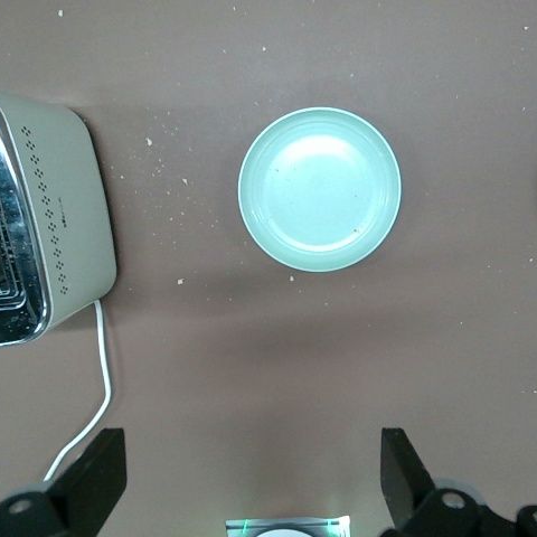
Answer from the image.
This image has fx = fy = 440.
Check the distance from my fingertips to the toaster at column 11, row 178. (in centimeters) Round it. Leave out the unit.
Answer:
35
